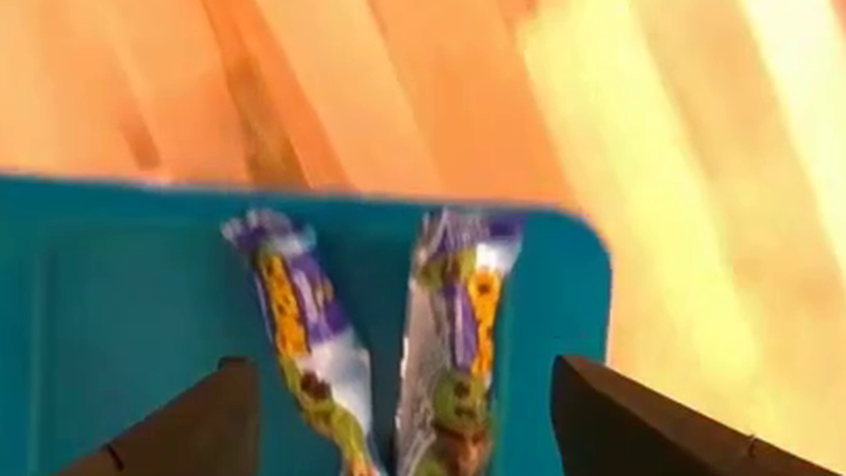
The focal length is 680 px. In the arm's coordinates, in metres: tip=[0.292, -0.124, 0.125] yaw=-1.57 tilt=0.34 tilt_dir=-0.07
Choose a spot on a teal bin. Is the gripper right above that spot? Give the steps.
Teal bin: at (80, 291)
Spot straight below the gripper: (375, 322)
Error right in the picture ≈ -0.104 m
Error up in the picture ≈ 0.010 m
Picture right, in the arm's axes = (cos(yaw), sin(yaw)) = (cos(-1.57), sin(-1.57)) = (0.001, -1.000)
Picture up, in the arm's axes = (-sin(yaw), cos(yaw)) = (1.000, 0.001)
Move = error right · picture right + error up · picture up = -0.104 · (0.001, -1.000) + 0.010 · (1.000, 0.001) = (0.010, 0.104) m
New position = tip + move = (0.292, -0.124) + (0.010, 0.104) = (0.302, -0.020) m
Length of the move = √(0.010² + 0.104²) = 0.104 m
Lined up (within 0.02 m)? 0.104 ≥ 0.02, so no
